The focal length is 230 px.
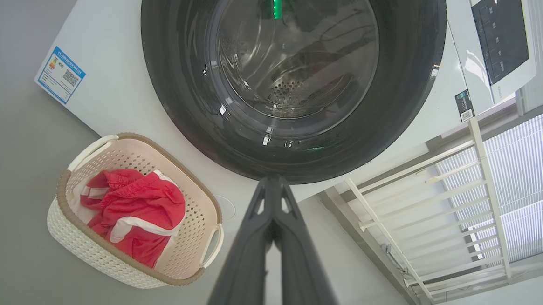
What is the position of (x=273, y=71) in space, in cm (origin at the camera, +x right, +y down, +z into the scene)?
(0.5, -16.5, 46.8)

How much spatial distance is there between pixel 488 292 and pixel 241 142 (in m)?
2.975

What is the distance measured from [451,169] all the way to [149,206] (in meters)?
1.861

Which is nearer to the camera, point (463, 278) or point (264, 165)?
point (264, 165)

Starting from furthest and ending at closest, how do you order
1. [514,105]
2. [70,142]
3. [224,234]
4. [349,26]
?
1. [514,105]
2. [224,234]
3. [70,142]
4. [349,26]

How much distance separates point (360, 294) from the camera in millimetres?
1428

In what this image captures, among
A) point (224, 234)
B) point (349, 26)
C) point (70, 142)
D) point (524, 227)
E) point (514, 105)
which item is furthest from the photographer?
point (524, 227)

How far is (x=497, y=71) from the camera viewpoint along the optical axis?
403 millimetres

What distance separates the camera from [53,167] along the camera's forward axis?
17.57 inches

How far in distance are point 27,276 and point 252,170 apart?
1.387ft

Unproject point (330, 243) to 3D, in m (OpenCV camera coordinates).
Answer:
(0.393, 0.604, 1.454)

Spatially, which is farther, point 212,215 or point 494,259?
point 494,259

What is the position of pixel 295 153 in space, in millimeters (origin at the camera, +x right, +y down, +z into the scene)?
(55, 4, 499)

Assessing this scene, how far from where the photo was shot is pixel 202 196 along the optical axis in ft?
1.856

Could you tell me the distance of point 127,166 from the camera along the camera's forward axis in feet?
1.703

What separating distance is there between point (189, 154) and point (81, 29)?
1.018 ft

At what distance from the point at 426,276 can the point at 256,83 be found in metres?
2.687

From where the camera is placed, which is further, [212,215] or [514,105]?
[514,105]

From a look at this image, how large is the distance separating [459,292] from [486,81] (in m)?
2.797

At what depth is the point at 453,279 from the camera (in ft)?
6.895

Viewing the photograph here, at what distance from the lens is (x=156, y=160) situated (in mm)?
525

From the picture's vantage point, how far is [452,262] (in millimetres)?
1999

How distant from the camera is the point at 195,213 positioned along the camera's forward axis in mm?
574
